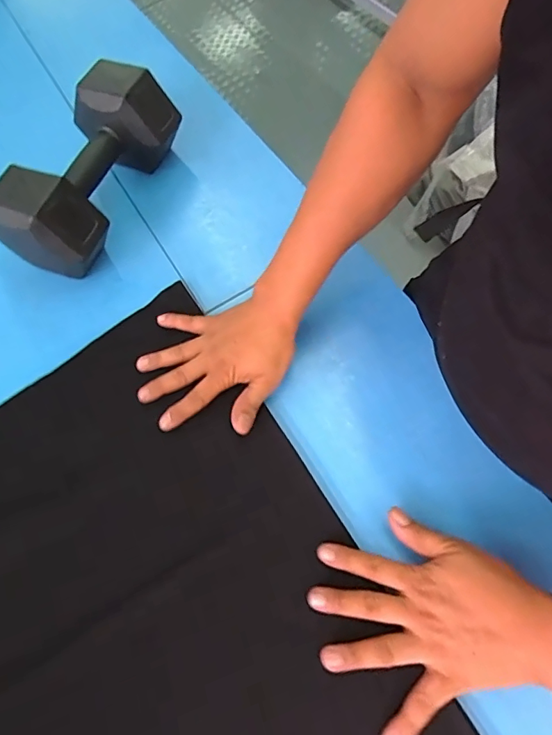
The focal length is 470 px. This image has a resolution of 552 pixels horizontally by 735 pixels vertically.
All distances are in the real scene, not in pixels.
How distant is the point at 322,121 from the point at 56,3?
1.30m

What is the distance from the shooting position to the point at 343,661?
1.311 ft

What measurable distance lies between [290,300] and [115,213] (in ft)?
0.87

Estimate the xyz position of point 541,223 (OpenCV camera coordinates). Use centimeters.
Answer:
(14.3, -7.9, 26.3)

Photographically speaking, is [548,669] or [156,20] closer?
[548,669]

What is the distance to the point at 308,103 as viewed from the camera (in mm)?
1960

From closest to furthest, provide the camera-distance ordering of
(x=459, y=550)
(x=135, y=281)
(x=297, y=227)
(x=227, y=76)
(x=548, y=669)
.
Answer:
(x=548, y=669) → (x=459, y=550) → (x=297, y=227) → (x=135, y=281) → (x=227, y=76)

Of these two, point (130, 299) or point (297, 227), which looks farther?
point (130, 299)

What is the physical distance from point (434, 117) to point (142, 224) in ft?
1.18

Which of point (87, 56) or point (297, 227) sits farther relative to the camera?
point (87, 56)

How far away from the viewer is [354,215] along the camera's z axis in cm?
43.4

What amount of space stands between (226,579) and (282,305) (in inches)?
9.86

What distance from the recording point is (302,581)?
1.395 ft

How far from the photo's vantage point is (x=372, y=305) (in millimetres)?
545

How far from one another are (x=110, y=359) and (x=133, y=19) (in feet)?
2.27

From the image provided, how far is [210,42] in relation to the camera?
195.4cm

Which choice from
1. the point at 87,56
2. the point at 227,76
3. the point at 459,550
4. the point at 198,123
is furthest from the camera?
the point at 227,76

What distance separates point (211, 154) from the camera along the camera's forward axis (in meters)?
0.64

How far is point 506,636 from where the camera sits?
1.206 feet

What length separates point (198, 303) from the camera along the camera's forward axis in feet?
1.81

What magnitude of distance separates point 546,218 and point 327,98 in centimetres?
202.5

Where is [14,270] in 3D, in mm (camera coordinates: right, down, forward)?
(-346, -129, 591)

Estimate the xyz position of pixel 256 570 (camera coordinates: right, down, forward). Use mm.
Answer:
(-18, 172, 427)
